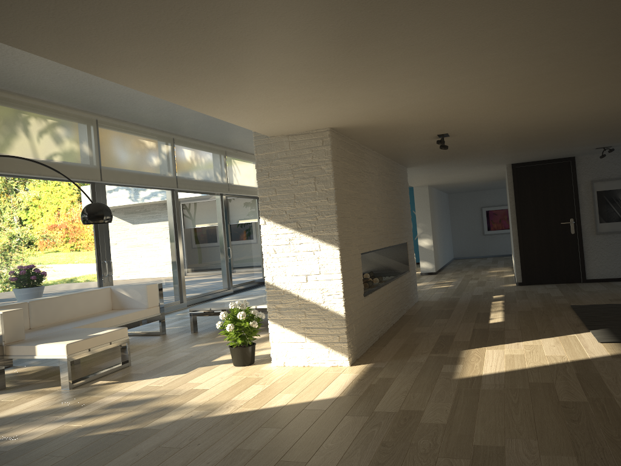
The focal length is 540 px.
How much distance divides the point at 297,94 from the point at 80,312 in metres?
4.24

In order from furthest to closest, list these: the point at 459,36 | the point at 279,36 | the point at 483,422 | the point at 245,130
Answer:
the point at 245,130 > the point at 483,422 > the point at 459,36 > the point at 279,36

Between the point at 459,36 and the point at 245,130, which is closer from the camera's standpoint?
the point at 459,36

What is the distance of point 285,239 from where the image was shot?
14.9ft

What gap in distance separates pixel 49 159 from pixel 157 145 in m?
2.37

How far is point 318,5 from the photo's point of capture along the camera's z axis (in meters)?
2.03

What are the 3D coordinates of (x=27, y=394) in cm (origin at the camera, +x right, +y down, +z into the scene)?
(-229, 136, 436)

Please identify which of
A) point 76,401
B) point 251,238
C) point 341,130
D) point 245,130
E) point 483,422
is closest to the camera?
point 483,422

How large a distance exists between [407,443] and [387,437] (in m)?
0.13

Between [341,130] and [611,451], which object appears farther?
[341,130]

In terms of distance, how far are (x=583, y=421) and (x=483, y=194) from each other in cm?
1347

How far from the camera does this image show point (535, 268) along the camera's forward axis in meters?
8.54

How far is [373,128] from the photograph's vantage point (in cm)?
462

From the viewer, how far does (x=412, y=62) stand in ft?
9.28

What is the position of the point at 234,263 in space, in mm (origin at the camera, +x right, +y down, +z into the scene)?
(-1645, 812, 11622)

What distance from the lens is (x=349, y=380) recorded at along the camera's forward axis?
3.97m

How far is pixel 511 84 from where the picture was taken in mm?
3482

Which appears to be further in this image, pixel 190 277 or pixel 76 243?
pixel 190 277

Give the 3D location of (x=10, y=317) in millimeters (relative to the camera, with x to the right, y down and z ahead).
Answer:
(-2626, 794, 4699)

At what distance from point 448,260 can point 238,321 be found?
10718mm

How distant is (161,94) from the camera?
3033 mm

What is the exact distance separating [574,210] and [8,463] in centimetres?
803

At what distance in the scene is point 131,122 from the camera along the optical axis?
27.2ft
